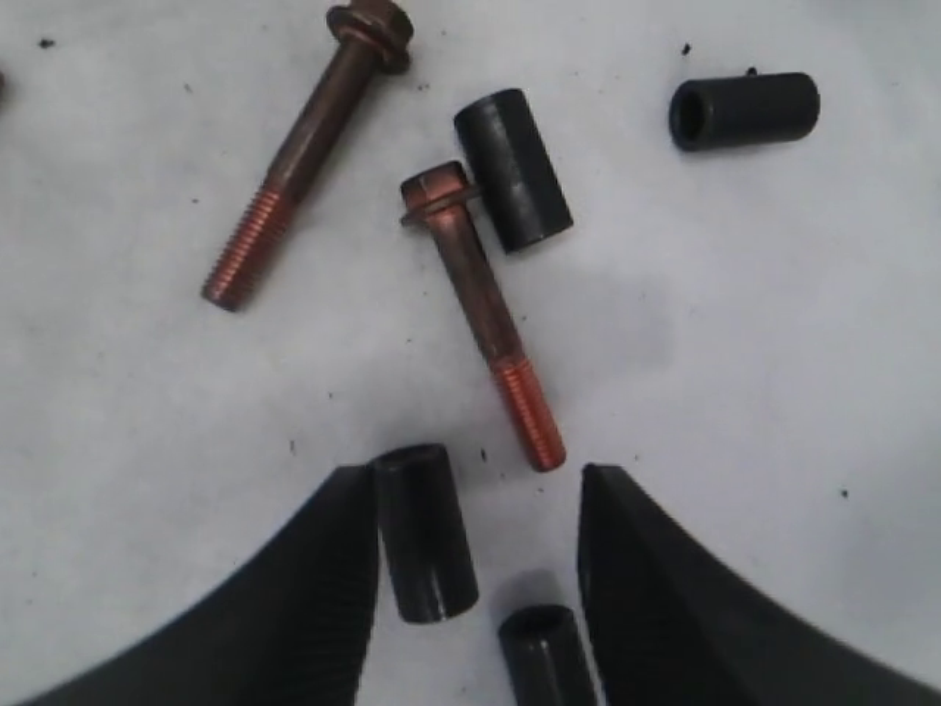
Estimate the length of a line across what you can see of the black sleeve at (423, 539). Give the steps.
Physical size ≈ 3.5 cm
Endpoints: (403, 447), (442, 619)
Size in pixels = √((442 - 403)² + (619 - 447)²) = 176 px
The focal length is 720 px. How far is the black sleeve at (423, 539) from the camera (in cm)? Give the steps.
Distance = focal length · physical size / size in pixels = 720 · 3.5 / 176 = 14.3 cm
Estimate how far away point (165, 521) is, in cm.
14.8
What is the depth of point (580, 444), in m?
0.175
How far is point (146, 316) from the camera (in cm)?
14.9
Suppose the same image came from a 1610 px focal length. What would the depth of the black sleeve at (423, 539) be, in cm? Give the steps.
Distance = focal length · physical size / size in pixels = 1610 · 3.5 / 176 = 32.0 cm
